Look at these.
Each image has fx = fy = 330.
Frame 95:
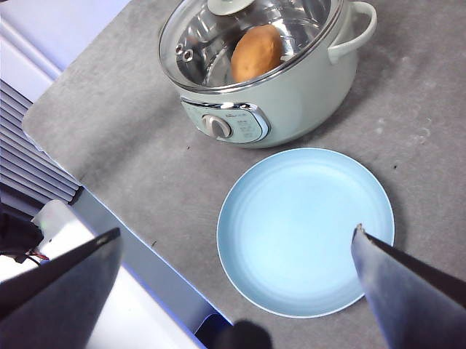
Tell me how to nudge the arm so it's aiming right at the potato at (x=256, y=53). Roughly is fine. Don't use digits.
right by two centimetres, then up by six centimetres
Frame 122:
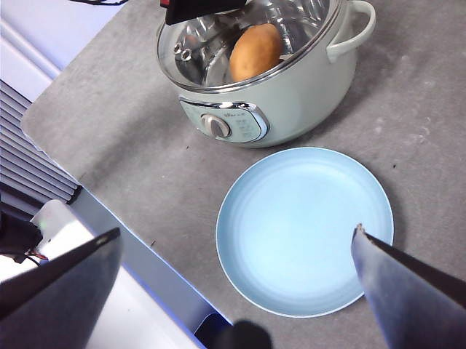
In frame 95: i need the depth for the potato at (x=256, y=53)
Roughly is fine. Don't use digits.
forty-two centimetres
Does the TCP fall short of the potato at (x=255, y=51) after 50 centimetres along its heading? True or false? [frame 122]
false
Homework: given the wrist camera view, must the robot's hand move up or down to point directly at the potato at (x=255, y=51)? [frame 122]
up
